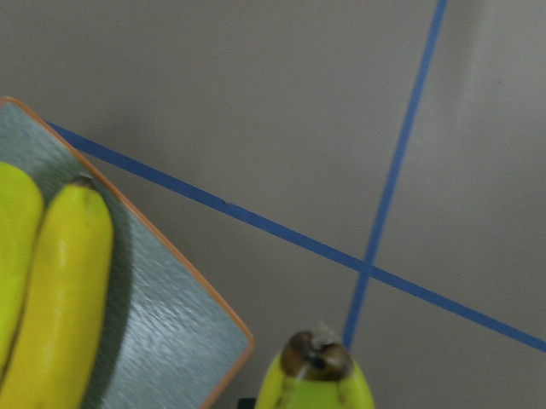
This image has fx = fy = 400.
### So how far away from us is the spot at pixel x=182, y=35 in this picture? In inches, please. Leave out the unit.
13.2

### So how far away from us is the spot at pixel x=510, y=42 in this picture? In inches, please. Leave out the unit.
16.6

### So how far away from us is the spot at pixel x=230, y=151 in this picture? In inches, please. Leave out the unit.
13.0

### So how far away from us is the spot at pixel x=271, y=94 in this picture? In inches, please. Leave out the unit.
13.6

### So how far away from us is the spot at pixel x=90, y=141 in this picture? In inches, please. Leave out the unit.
12.0

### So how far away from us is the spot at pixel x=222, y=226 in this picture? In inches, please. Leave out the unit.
12.5

